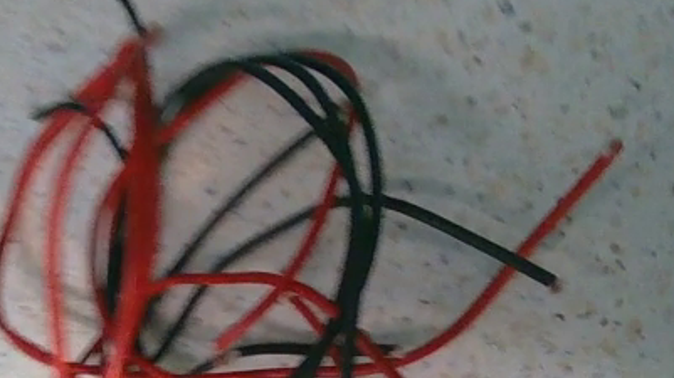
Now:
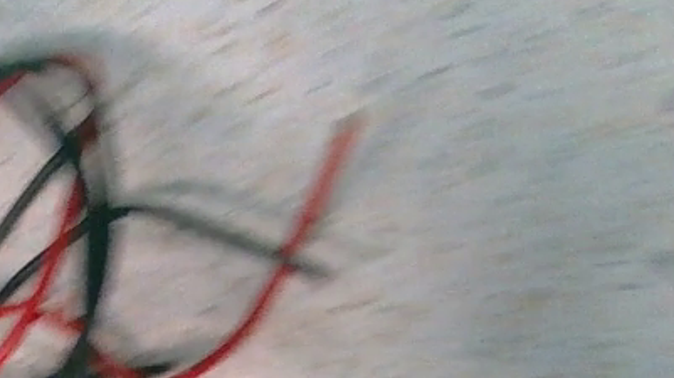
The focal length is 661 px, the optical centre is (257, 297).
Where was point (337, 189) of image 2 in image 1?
[572, 203]
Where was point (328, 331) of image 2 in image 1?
[546, 334]
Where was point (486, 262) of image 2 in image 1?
out of view
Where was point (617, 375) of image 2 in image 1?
out of view
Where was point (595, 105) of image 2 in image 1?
out of view
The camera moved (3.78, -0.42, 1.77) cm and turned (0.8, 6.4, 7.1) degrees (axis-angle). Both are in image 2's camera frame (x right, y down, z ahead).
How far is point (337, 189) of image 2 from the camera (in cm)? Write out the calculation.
Same point in image 1: (572, 203)
Lens distortion: small
Corrected for the turn = (572, 203) rotated by (-0.8, -6.4, -7.1) degrees = (473, 184)
Shift in x = 473 - 337 = 136 px
Pixels from centre = 473 - 257 = 216 px
Depth = (focal length · move right - pixels from centre · move ahead) / shift = (661 · 3.78 - 216 · 1.77) / 136 = (2498.58 - 382.32) / 136 = 2116.26 / 136 = 15.6 cm
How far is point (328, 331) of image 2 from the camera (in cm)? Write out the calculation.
Same point in image 1: (546, 334)
Lens distortion: small
Corrected for the turn = (546, 334) rotated by (-0.8, -6.4, -7.1) degrees = (465, 311)
Shift in x = 465 - 328 = 137 px
Pixels from centre = 465 - 257 = 208 px
Depth = (focal length · move right - pixels from centre · move ahead) / shift = (661 · 3.78 - 208 · 1.77) / 137 = (2498.58 - 368.16) / 137 = 2130.42 / 137 = 15.6 cm
